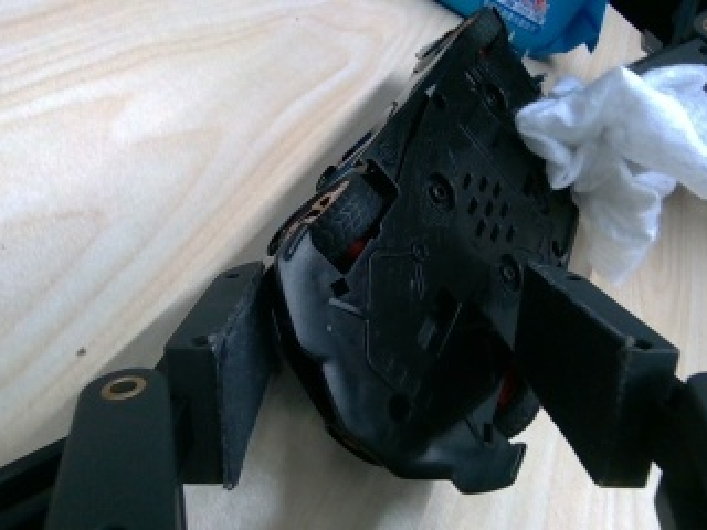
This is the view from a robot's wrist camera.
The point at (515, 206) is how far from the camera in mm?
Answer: roughly 113 millimeters
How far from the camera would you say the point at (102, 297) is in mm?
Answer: roughly 98 millimeters
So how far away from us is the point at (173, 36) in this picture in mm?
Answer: roughly 144 millimeters
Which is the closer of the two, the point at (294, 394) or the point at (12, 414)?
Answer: the point at (12, 414)
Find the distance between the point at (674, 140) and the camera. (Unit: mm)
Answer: roughly 113 millimeters
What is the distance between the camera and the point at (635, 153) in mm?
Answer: roughly 121 millimeters
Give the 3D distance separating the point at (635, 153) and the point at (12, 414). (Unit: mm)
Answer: roughly 146 millimeters
